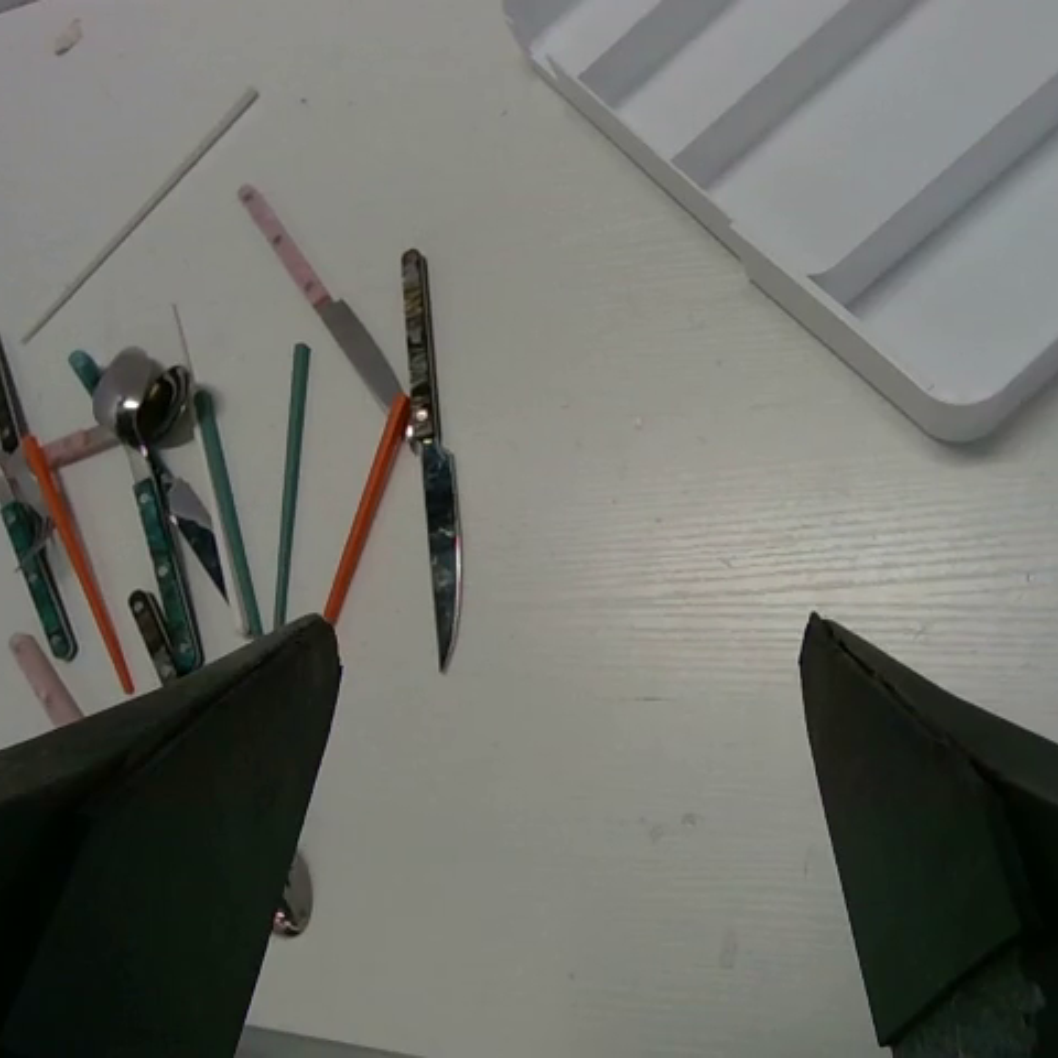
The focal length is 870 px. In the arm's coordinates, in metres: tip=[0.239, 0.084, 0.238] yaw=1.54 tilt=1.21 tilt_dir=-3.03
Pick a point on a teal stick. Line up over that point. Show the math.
Teal stick: at (303, 351)
Where the gripper would land: (780, 736)
Error right in the picture ≈ -0.259 m
Error up in the picture ≈ 0.219 m
Picture right, in the arm's axes = (cos(yaw), sin(yaw)) = (cos(1.54), sin(1.54)) = (0.031, 1.000)
Picture up, in the arm's axes = (-sin(yaw), cos(yaw)) = (-1.000, 0.031)
Move = error right × picture right + error up × picture up = -0.259 × (0.031, 1.000) + 0.219 × (-1.000, 0.031) = (-0.227, -0.252) m
New position = tip + move = (0.239, 0.084) + (-0.227, -0.252) = (0.012, -0.168) m
Distance to move = √((-0.227)² + (-0.252)²) = 0.339 m
Lined up before moving (within 0.02 m)? 0.339 ≥ 0.02, so no
